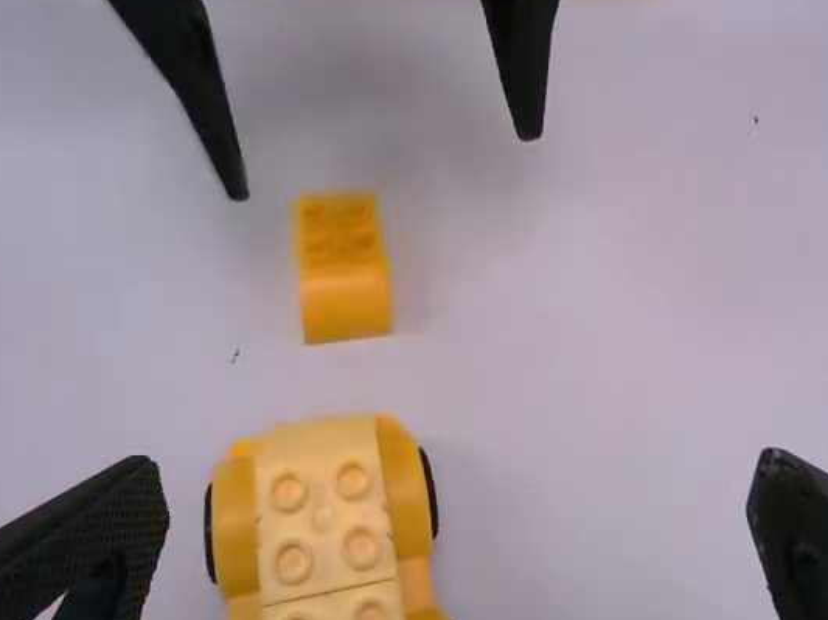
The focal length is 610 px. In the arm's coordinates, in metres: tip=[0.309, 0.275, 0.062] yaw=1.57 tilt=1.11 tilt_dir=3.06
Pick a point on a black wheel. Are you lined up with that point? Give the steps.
Black wheel: at (429, 480)
Going straight down, the gripper lands at: (409, 581)
Offset right in the picture ≈ 0.004 m
Offset up in the picture ≈ 0.026 m
Picture right, in the arm's axes = (cos(yaw), sin(yaw)) = (cos(1.57), sin(1.57)) = (0.001, 1.000)
Picture up, in the arm's axes = (-sin(yaw), cos(yaw)) = (-1.000, 0.001)
Move = offset right × picture right + offset up × picture up = 0.004 × (0.001, 1.000) + 0.026 × (-1.000, 0.001) = (-0.026, 0.004) m
New position = tip + move = (0.309, 0.275) + (-0.026, 0.004) = (0.283, 0.279) m
Length of the move = √((-0.026)² + 0.004²) = 0.026 m
Lined up (within 0.02 m)? 0.026 ≥ 0.02, so no
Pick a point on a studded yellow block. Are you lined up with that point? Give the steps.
Studded yellow block: at (344, 272)
Going straight down, the gripper lands at: (409, 581)
Offset right in the picture ≈ -0.027 m
Offset up in the picture ≈ 0.095 m
Picture right, in the arm's axes = (cos(yaw), sin(yaw)) = (cos(1.57), sin(1.57)) = (0.001, 1.000)
Picture up, in the arm's axes = (-sin(yaw), cos(yaw)) = (-1.000, 0.001)
Move = offset right × picture right + offset up × picture up = -0.027 × (0.001, 1.000) + 0.095 × (-1.000, 0.001) = (-0.095, -0.027) m
New position = tip + move = (0.309, 0.275) + (-0.095, -0.027) = (0.214, 0.248) m
Length of the move = √((-0.095)² + (-0.027)²) = 0.099 m
Lined up (within 0.02 m)? 0.099 ≥ 0.02, so no
